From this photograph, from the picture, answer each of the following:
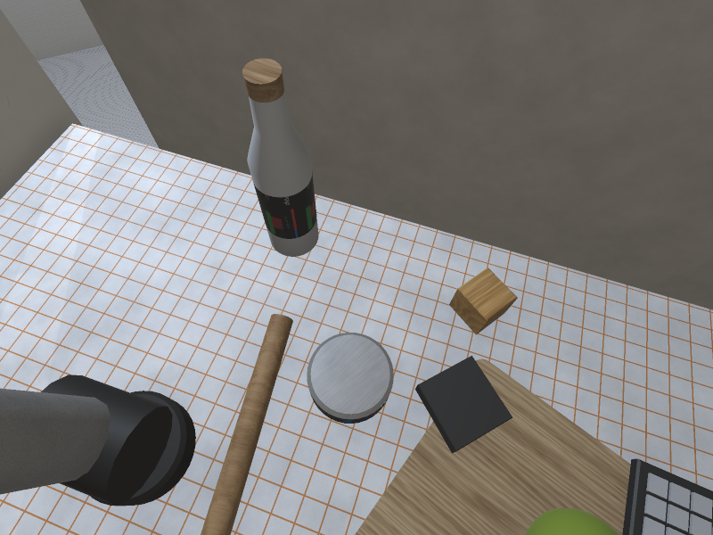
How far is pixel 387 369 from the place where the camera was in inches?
16.23

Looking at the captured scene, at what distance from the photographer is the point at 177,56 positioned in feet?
2.011

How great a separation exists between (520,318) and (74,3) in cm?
220.6

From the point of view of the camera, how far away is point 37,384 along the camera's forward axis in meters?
0.432

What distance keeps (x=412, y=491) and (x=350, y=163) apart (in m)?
0.480

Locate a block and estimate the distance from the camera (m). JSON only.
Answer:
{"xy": [482, 300], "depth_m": 0.439}

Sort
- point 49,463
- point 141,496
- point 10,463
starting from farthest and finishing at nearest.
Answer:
point 141,496 → point 49,463 → point 10,463

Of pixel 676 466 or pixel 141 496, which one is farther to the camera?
pixel 676 466

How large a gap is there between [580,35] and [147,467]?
1.810 ft

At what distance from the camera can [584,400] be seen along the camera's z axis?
0.436m

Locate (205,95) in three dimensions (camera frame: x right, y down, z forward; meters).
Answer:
(-0.237, -0.269, 0.663)

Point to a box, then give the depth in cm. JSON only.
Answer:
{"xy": [463, 404], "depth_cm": 41.2}

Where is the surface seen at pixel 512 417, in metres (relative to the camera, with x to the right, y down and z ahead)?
(0.150, 0.145, 0.407)

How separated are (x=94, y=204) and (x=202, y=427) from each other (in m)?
0.326

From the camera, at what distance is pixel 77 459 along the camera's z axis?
10.51 inches

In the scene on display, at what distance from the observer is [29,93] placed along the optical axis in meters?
0.537

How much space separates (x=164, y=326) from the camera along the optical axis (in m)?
0.465

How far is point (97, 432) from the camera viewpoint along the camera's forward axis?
0.284 m

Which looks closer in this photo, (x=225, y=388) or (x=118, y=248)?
(x=225, y=388)

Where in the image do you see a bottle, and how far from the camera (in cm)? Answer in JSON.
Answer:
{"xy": [280, 162], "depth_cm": 37.8}

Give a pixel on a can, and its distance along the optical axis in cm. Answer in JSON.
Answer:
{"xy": [350, 377], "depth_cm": 40.8}
